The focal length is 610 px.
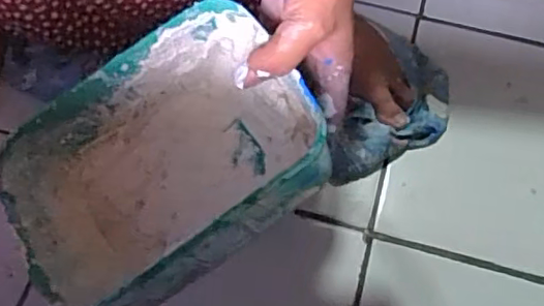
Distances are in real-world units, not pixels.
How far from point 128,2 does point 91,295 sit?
0.29m

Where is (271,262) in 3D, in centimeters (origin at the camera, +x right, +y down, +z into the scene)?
(0.0, 10.7, 60.1)

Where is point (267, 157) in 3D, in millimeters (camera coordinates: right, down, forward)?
(-3, 3, 444)

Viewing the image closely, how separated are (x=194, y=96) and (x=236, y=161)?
0.06 metres

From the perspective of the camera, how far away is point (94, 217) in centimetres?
44.7

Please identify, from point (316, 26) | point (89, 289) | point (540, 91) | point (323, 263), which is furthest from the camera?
point (540, 91)

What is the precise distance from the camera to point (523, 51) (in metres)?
0.76

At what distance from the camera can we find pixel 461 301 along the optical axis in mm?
583

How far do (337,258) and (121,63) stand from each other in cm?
31.0

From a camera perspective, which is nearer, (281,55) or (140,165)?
(281,55)

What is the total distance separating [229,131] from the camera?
18.12 inches

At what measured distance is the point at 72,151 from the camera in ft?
1.46

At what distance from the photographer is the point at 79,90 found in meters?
0.41

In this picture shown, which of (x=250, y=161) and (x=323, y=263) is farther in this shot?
(x=323, y=263)

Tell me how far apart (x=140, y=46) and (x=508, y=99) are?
51.2cm

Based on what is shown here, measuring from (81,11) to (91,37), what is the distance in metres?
0.04

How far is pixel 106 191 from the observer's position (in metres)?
0.45

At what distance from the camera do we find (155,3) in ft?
1.92

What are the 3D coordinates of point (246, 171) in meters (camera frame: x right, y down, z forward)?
(-0.018, 0.013, 0.446)

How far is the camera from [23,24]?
0.61 meters

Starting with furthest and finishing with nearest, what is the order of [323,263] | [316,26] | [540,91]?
[540,91], [323,263], [316,26]

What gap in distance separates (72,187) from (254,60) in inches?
7.08

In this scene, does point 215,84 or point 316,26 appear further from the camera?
point 215,84
